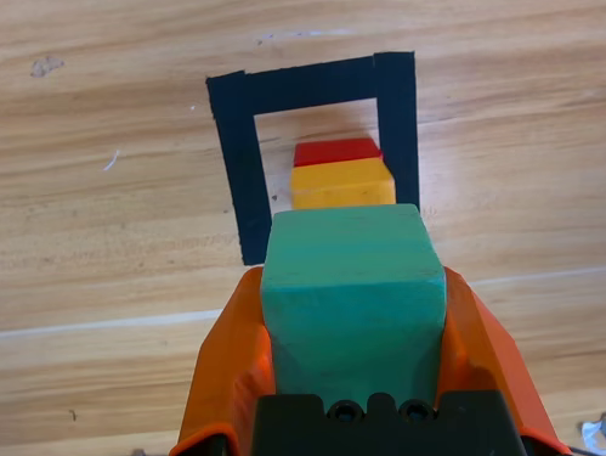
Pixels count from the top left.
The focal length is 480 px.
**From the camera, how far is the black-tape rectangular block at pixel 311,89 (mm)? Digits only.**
241

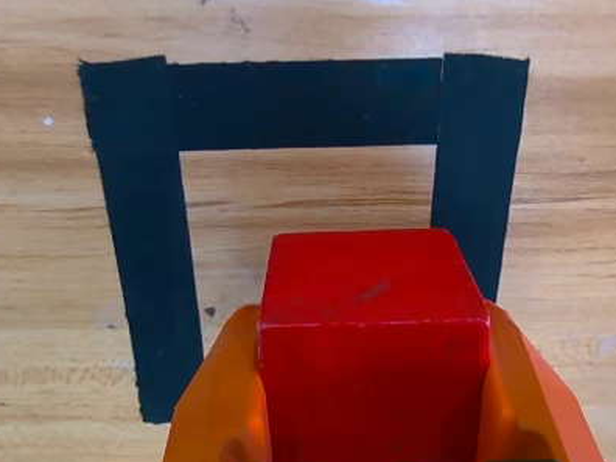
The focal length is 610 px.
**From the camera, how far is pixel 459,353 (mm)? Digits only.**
112

